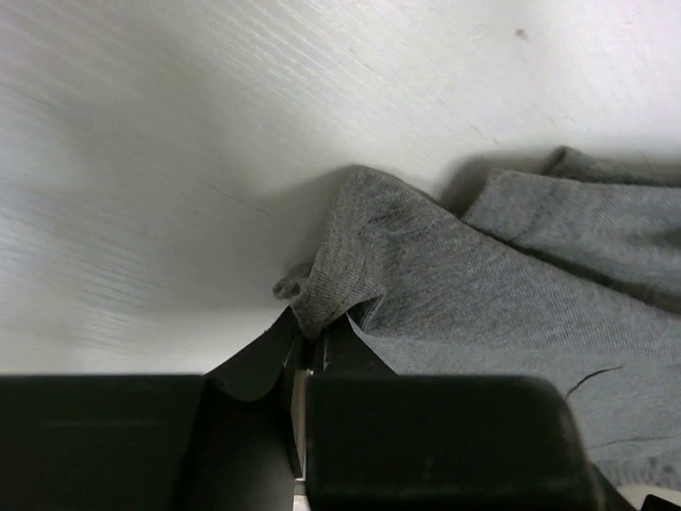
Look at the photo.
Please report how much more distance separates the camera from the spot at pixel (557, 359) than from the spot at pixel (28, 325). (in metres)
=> 0.059 m.
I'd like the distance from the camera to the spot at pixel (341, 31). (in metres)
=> 0.085 m.
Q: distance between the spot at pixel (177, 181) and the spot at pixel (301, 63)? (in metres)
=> 0.043 m.
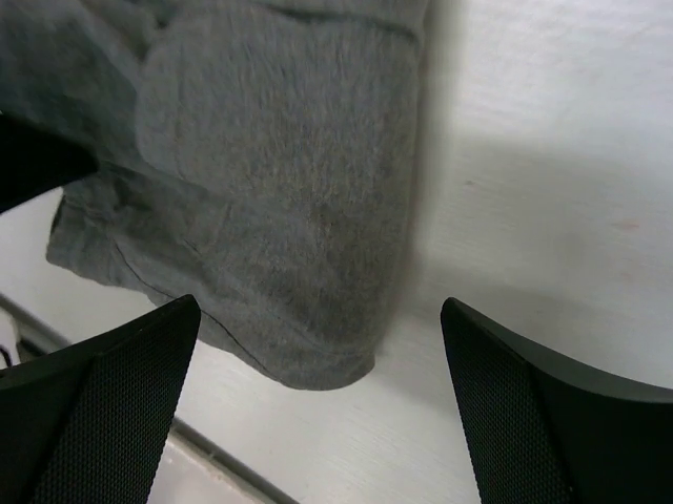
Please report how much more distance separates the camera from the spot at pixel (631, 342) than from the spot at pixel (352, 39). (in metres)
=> 0.023 m.
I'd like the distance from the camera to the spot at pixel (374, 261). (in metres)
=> 0.184 m.
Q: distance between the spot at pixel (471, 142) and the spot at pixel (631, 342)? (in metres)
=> 0.105 m.
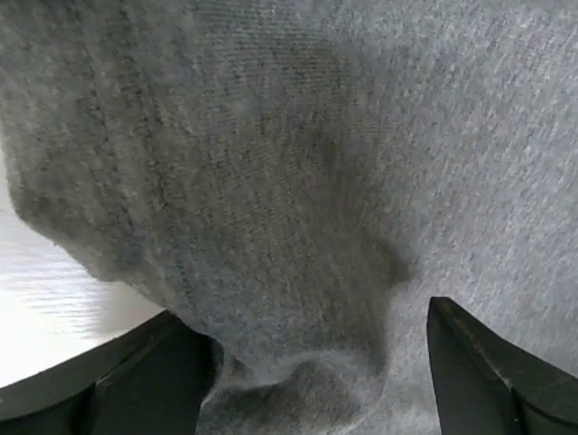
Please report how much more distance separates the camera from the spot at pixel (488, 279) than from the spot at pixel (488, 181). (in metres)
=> 0.028 m.
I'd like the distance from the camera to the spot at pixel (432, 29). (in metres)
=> 0.105 m.
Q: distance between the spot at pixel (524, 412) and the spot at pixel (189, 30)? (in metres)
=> 0.079 m.
